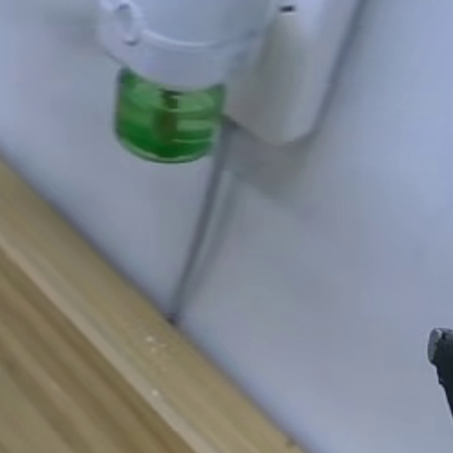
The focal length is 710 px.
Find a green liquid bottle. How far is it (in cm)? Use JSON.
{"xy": [163, 124], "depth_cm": 29.4}
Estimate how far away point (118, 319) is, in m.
0.463
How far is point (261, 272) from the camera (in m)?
0.411
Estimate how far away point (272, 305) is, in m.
0.416
